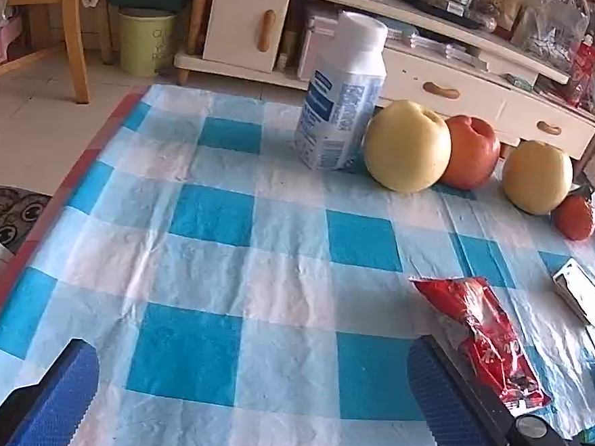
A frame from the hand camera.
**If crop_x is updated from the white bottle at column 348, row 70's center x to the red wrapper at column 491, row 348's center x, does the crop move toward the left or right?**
right

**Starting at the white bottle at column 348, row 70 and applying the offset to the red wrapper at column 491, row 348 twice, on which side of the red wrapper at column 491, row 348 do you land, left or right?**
right

